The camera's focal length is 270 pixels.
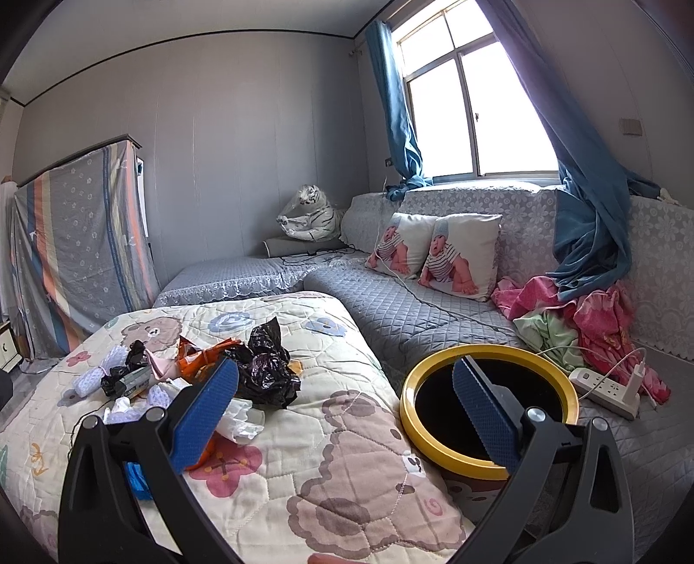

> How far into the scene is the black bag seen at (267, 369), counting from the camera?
302mm
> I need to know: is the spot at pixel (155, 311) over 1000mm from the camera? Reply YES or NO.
NO
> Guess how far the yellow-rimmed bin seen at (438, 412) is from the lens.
342mm
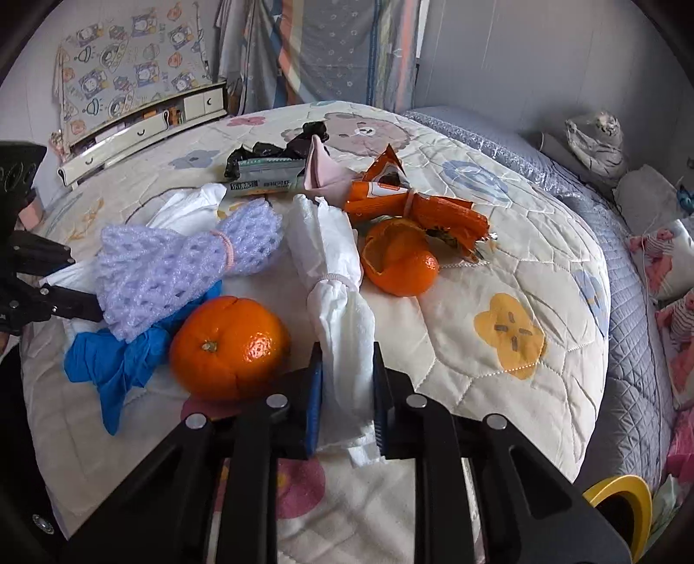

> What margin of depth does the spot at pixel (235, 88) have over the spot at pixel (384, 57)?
741mm
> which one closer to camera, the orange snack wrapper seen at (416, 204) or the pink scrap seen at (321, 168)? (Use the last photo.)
the orange snack wrapper
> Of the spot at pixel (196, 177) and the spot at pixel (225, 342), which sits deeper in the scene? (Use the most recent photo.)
the spot at pixel (196, 177)
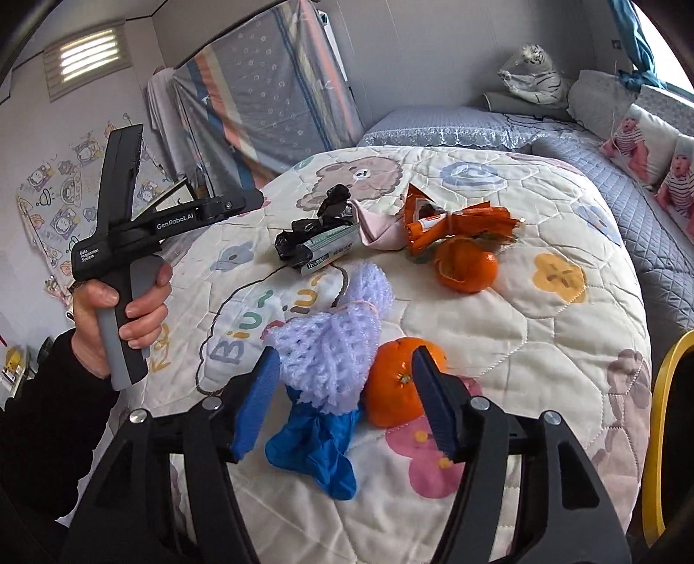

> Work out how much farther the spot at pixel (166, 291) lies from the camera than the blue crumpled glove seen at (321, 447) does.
68mm
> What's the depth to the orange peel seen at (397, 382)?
147mm
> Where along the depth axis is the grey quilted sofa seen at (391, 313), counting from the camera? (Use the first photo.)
870mm
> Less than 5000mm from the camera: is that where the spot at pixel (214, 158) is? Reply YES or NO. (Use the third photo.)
YES
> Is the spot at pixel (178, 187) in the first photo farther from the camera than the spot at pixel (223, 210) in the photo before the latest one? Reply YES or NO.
YES
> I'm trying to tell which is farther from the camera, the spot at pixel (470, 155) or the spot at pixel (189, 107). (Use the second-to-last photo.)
the spot at pixel (189, 107)
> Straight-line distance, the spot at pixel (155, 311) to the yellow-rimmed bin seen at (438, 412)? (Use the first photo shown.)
775mm
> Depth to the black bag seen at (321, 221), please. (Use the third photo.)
342mm
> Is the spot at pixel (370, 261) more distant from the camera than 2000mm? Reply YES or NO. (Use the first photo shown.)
NO
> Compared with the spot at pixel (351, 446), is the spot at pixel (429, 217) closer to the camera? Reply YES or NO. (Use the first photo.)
NO
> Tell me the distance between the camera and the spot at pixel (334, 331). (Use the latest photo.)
155mm
